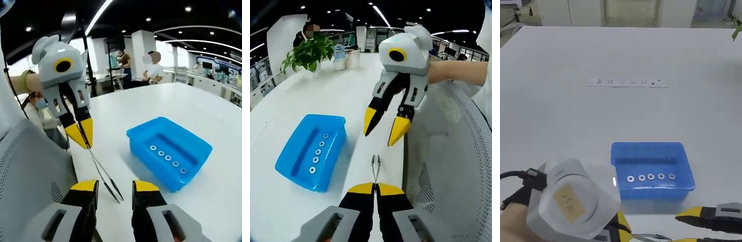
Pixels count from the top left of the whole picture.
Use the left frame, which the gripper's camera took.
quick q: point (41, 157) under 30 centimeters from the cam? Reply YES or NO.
YES.

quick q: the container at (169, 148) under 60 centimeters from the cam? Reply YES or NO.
YES.

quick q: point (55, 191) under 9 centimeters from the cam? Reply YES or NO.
NO.

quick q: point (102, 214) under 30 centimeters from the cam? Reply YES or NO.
YES.

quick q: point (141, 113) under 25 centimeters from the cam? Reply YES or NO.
NO.

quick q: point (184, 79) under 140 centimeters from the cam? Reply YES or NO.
NO.

